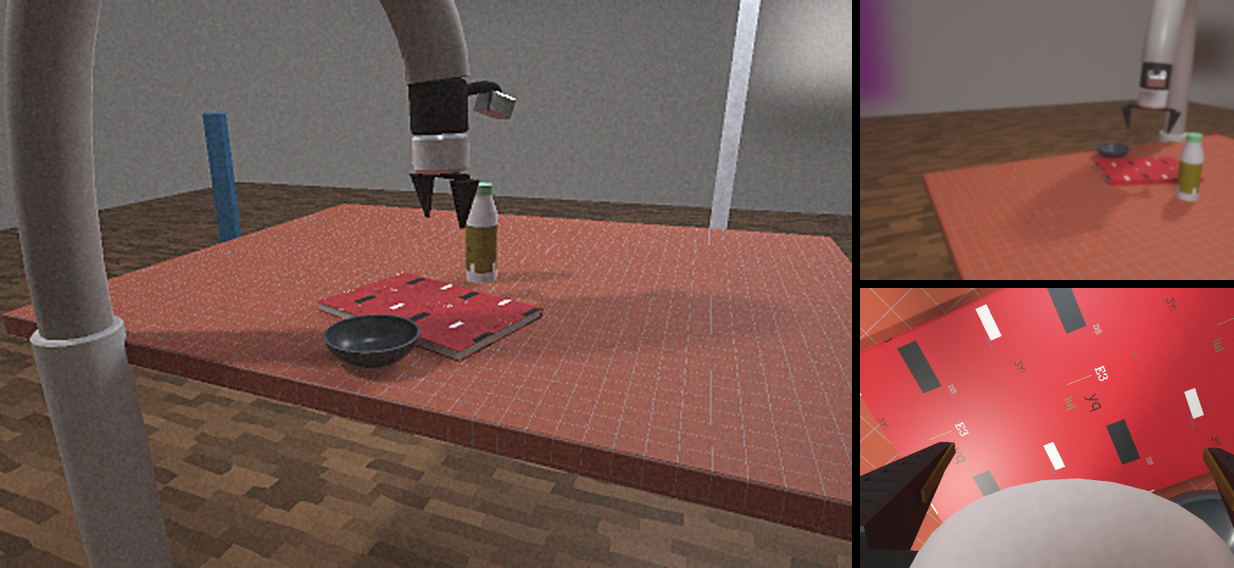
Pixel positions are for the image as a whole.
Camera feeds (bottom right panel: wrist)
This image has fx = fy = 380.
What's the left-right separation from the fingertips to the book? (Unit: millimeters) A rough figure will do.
right: 4
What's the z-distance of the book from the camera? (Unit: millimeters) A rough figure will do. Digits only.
227
